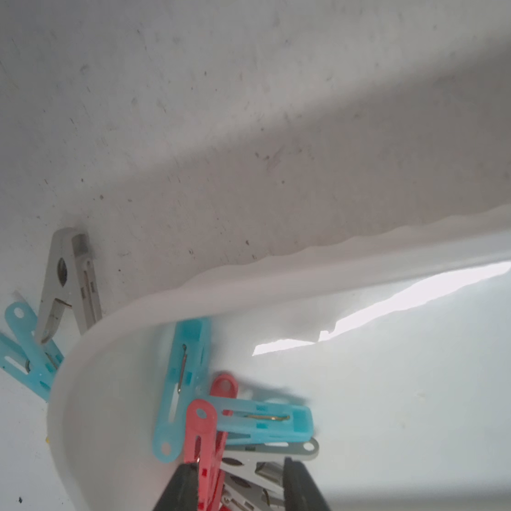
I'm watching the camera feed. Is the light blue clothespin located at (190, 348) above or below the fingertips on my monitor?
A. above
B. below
A.
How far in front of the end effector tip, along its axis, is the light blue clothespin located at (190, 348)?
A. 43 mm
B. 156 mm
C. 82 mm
A.
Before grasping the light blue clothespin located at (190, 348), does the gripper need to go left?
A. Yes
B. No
A.
